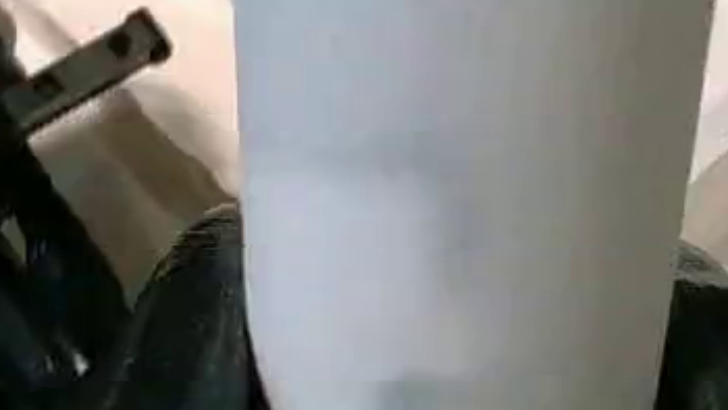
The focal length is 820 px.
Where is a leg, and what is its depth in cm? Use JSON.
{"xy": [487, 96], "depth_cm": 6.1}
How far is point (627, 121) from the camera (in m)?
0.064
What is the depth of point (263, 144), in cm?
7.1
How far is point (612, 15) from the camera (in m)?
0.061
